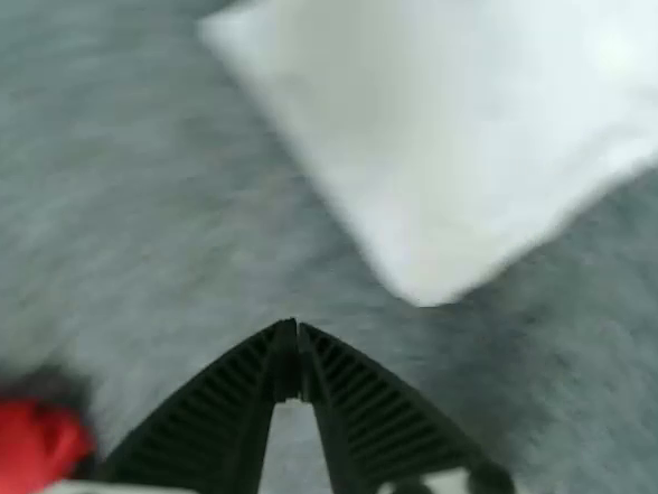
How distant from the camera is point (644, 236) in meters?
0.219

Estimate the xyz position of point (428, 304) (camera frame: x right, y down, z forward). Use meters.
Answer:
(0.045, 0.026, 0.231)

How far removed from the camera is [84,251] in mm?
215

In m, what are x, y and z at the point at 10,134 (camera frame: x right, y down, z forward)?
(-0.127, -0.045, 0.202)

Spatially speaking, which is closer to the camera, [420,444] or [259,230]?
[420,444]

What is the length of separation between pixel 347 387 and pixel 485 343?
0.151 m

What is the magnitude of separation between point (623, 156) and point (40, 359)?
0.269 meters

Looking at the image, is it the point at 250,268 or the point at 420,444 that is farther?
the point at 250,268

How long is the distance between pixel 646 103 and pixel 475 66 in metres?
0.069

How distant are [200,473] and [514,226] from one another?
0.174 meters

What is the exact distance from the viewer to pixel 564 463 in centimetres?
26.6

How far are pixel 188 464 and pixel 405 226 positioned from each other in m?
0.152

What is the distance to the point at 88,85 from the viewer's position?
0.195 metres

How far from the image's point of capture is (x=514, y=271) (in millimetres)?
225

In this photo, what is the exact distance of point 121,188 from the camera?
206mm

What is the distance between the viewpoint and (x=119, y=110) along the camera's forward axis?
0.197 m

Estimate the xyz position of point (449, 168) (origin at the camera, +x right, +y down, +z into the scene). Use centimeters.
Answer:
(4.9, -3.2, 20.8)

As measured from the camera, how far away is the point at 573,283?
228 millimetres

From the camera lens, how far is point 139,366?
238 millimetres

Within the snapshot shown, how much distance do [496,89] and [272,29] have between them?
0.286ft

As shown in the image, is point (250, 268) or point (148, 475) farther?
point (250, 268)
